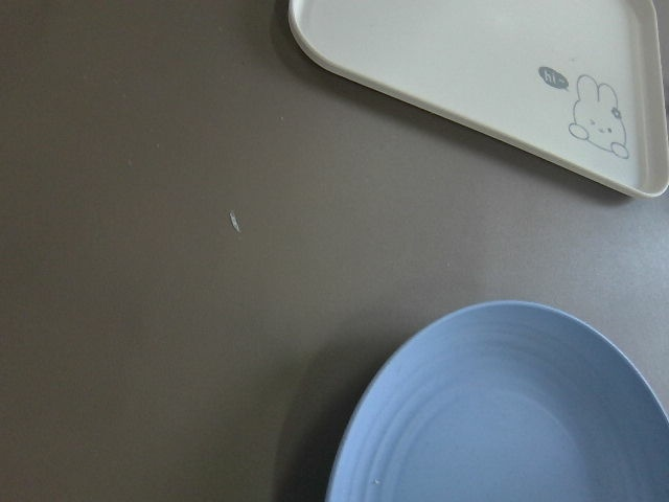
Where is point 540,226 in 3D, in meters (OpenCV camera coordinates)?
(0.136, -0.018, 0.321)

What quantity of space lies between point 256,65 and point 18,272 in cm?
16.0

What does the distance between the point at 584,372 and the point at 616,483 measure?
0.212 ft

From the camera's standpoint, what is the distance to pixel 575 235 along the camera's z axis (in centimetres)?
33.1

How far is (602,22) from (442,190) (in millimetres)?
249

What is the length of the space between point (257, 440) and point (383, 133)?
0.185m

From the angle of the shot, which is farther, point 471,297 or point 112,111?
point 471,297

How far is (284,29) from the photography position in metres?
0.286

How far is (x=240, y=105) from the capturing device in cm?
26.3

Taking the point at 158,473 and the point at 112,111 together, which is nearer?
the point at 158,473

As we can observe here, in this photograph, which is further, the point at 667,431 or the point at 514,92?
the point at 514,92

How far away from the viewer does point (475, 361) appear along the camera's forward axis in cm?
26.1

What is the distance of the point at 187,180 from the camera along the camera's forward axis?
0.241 metres

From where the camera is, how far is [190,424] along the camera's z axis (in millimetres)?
212

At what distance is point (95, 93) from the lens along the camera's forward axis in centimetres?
23.5

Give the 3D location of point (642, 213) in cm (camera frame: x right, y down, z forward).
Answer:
(23.0, -3.0, 36.4)

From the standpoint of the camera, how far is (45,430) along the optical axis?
0.192 m

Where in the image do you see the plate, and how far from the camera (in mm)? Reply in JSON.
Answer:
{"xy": [512, 419], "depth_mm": 268}
